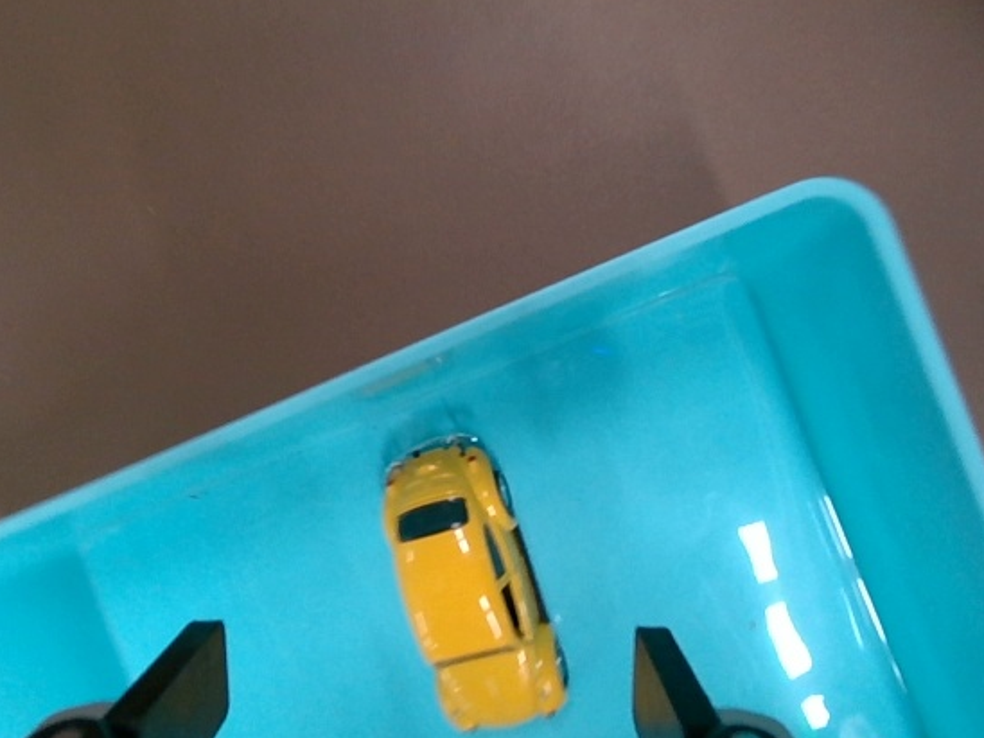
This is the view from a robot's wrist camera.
Operator: Camera-to-yellow beetle car range?
[A] 48.4 cm
[B] 23.9 cm
Robot: [B]
Operator: How wide do my fingers need to spread to hold the yellow beetle car?
[A] 6.8 cm
[B] 3.4 cm
[C] 2.4 cm
[D] 4.8 cm
Robot: [D]
Operator: Need the yellow beetle car's length.
[A] 25.2 cm
[B] 10.5 cm
[C] 16.3 cm
[D] 38.9 cm
Robot: [B]
Operator: Checking: how far is the turquoise bin from my camera right now?
[A] 6.1 cm
[B] 12.4 cm
[C] 3.0 cm
[D] 25.2 cm
Robot: [D]
